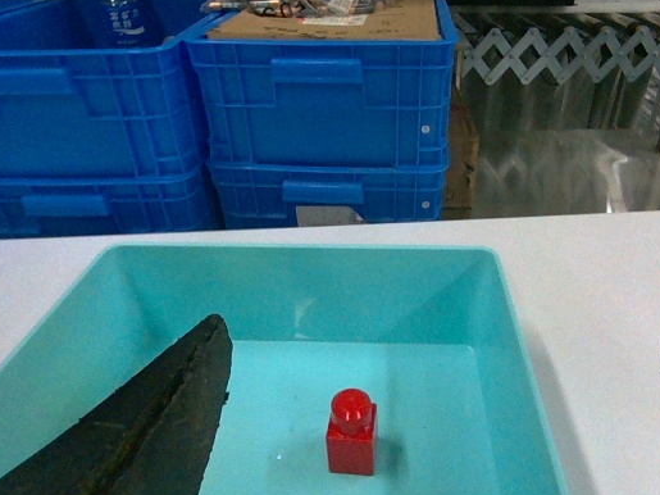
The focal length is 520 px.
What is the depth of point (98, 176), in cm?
62.8
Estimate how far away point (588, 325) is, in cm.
47.1
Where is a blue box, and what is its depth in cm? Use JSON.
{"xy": [510, 319], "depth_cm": 33.1}
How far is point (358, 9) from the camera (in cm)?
77.7
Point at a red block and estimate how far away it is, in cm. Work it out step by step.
Pixel: (353, 431)
Endpoints: (327, 432), (376, 432)
Size in the image = 376 − 327 = 49 px
Actual size ≈ 3.2 cm
Depth = focal length × actual size / size in the image = 520 × 3.2 / 49 = 34.0 cm
